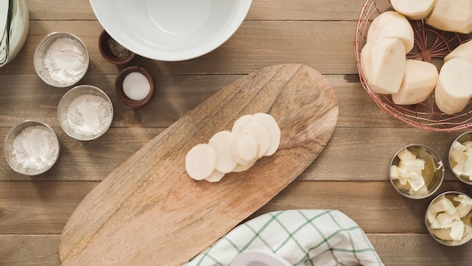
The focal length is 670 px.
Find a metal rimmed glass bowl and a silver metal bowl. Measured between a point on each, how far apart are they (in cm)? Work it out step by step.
Metal rimmed glass bowl: pixel (31, 147), depth: about 87.8 cm
Silver metal bowl: pixel (85, 112), depth: about 87.4 cm
Offset in the image plane: about 8.5 cm
Depth offset = 87.8 - 87.4 = 0.4 cm
Distance = sqrt(offset in the image plane^2 + depth offset^2) = sqrt(8.5^2 + 0.4^2) = 8.5 cm
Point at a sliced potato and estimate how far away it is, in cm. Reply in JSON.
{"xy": [416, 82], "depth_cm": 83.8}
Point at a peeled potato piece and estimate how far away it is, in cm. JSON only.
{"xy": [384, 64], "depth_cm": 82.2}
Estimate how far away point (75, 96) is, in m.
0.88
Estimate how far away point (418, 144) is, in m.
0.88
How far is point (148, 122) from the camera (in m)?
0.89
